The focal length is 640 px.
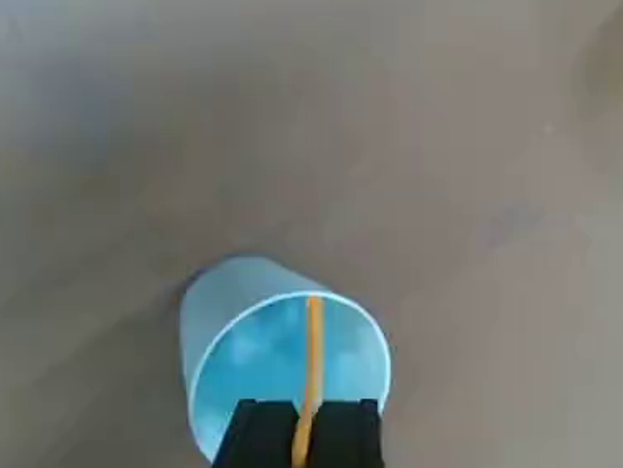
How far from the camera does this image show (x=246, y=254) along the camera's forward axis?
0.984 feet

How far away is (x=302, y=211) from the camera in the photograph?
302 mm

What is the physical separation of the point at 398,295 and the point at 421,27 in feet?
0.442

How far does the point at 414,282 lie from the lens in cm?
33.4

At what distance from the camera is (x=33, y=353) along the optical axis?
0.284 meters

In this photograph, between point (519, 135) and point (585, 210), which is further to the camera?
point (585, 210)

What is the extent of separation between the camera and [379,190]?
1.021 ft

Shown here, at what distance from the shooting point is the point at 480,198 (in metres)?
0.331

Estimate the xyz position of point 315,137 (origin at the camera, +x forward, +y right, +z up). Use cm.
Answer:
(29.3, 0.2, 4.4)

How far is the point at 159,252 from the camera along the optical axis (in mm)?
287

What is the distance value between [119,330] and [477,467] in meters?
0.237

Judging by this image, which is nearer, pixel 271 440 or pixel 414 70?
pixel 271 440

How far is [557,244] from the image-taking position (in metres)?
0.356

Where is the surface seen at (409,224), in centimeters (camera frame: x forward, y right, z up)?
(32.2, 5.0, 0.5)

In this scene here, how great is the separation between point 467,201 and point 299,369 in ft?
0.400

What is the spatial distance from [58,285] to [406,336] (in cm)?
17.5

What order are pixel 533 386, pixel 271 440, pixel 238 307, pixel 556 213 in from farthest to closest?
pixel 533 386 → pixel 556 213 → pixel 238 307 → pixel 271 440
